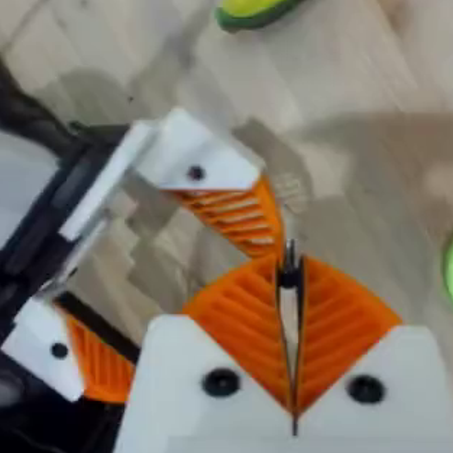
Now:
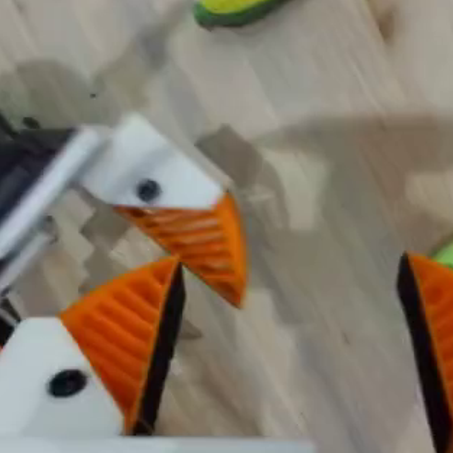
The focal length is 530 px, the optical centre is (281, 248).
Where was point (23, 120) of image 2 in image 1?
[72, 126]
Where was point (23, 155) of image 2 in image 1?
[86, 149]
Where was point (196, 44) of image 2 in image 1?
[220, 46]
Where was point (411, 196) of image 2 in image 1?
[431, 180]
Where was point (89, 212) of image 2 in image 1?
[133, 205]
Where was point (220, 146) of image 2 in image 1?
[248, 141]
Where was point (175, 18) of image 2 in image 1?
[200, 23]
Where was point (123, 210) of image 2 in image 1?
[174, 193]
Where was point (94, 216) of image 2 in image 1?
[138, 209]
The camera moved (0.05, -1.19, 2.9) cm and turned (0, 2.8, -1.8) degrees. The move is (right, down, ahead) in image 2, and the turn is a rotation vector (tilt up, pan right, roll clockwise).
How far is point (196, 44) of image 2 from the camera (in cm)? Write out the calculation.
In image 1: (220, 46)
Lens distortion: small
Corrected for the turn = (220, 46) rotated by (0, -2.8, 1.8) degrees = (200, 42)
Parallax in x = 200 − 196 = 4 px, too small to triangulate
Depth ≈ 38.5 cm
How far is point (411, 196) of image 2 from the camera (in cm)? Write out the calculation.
In image 1: (431, 180)
Lens distortion: small
Corrected for the turn = (431, 180) rotated by (0, -2.8, 1.8) degrees = (405, 185)
Parallax in y = 185 − 196 = -11 px
Pixels from centre = 185 − 248 = -63 px
Depth = (focal length × move down − pixels from centre × move ahead) ÷ parallax = (530 × (-1.19) − (-63) × 2.9) ÷ (-11) = (-630.7 − (-182.7)) ÷ (-11) = -448 ÷ (-11) = 40.7 cm
